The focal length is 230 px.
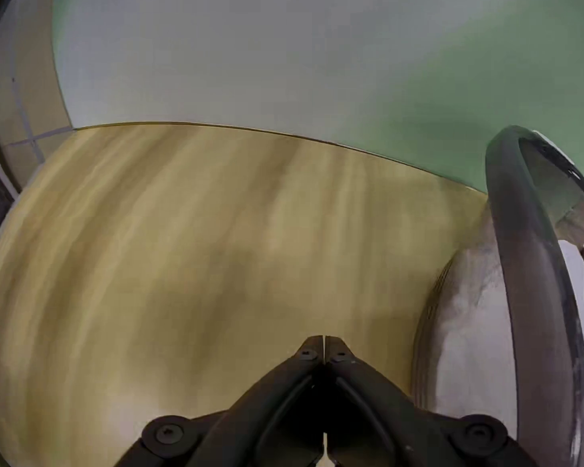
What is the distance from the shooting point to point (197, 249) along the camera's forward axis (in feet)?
0.695

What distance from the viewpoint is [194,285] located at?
0.626 feet

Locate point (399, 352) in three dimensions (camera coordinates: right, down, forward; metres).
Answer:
(0.090, 0.104, 0.162)

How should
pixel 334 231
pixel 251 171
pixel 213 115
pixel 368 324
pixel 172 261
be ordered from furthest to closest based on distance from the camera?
pixel 213 115
pixel 251 171
pixel 334 231
pixel 172 261
pixel 368 324

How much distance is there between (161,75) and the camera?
0.902 feet

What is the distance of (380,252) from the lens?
8.68 inches

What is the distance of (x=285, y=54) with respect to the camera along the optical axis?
0.770 ft

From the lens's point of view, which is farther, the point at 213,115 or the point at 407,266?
the point at 213,115

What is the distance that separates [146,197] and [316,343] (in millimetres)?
263

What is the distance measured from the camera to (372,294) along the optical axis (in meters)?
0.194

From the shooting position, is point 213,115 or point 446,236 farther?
point 213,115

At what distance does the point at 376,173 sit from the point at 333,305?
0.200 metres

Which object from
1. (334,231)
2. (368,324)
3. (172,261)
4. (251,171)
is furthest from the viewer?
(251,171)

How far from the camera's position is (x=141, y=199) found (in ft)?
0.809

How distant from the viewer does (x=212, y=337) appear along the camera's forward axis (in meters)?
0.166

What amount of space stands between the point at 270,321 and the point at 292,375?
0.107m

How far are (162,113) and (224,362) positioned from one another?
0.402 m

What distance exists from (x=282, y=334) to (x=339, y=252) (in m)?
0.096

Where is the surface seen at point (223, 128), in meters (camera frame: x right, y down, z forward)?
(-0.115, -0.171, 0.339)

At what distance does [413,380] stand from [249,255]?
187 mm

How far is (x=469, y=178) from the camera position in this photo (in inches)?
11.46

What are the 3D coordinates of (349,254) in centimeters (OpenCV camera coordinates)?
(5.7, 2.1, 21.7)

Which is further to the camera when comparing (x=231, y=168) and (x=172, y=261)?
(x=231, y=168)
